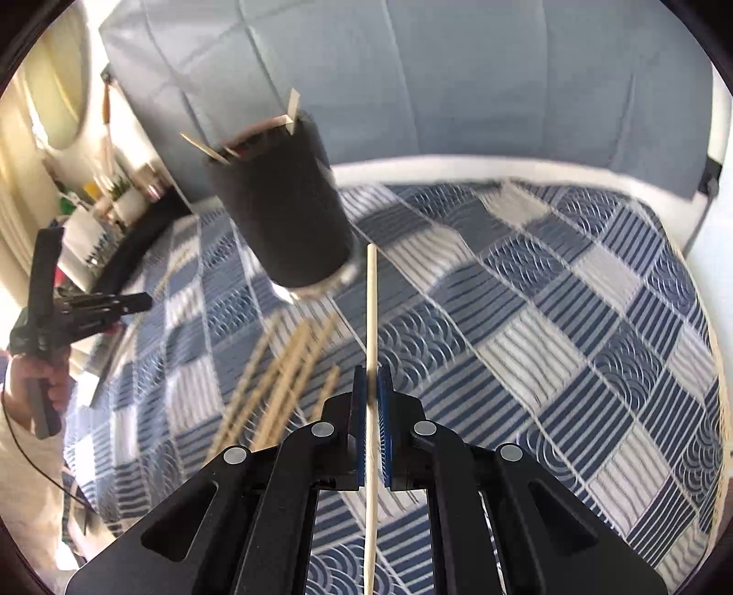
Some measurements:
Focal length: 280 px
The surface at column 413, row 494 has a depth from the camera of 0.161 metres.
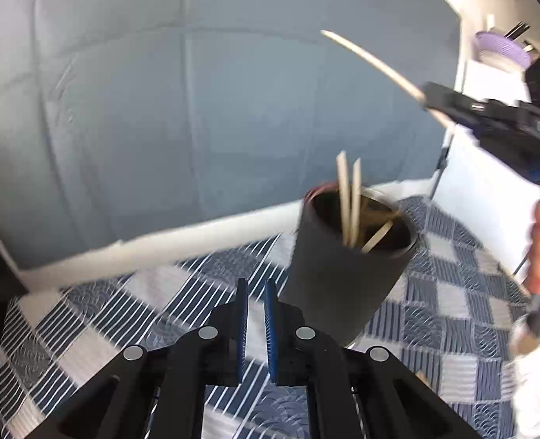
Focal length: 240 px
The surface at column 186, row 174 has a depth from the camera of 0.340 metres.
